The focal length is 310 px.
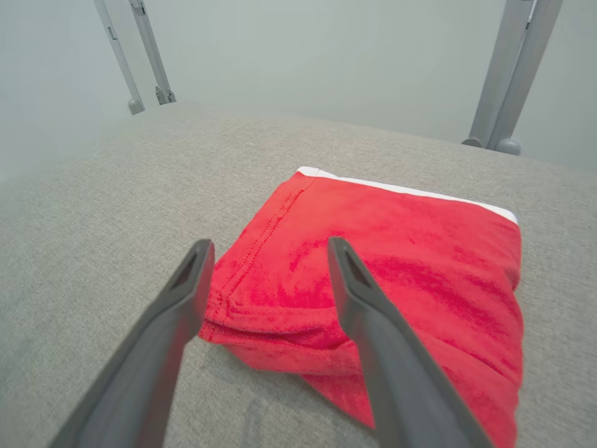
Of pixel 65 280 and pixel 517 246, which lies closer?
pixel 517 246

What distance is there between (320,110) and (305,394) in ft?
2.388

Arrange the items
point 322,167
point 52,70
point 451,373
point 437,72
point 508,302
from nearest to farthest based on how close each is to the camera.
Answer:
1. point 451,373
2. point 508,302
3. point 322,167
4. point 437,72
5. point 52,70

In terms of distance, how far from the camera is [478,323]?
16.3 cm

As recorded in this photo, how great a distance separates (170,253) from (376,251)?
17.1cm

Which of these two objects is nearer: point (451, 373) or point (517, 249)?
point (451, 373)

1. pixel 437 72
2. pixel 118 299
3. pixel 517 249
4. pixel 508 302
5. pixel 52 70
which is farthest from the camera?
pixel 52 70

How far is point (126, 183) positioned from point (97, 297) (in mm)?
164

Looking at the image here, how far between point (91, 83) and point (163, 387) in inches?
44.18

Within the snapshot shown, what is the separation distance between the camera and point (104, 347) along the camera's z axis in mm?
205

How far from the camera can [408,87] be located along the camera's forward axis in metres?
0.646

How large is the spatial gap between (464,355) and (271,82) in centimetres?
82.1

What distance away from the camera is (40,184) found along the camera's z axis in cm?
38.4

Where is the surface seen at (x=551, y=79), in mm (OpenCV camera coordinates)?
(407, -234, 530)

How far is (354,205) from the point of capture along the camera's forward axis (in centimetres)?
22.1

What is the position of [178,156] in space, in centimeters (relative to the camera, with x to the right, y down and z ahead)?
(-15.5, -8.8, 38.5)

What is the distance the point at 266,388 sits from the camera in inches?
6.94

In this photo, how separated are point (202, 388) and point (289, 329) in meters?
0.079

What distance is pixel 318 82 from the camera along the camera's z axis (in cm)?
74.9

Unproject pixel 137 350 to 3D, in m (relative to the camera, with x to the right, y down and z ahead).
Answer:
(-0.035, 0.028, 0.063)

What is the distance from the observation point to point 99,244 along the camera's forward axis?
0.277 meters

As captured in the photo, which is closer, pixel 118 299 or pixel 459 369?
pixel 459 369

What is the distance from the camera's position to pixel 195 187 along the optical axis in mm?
326
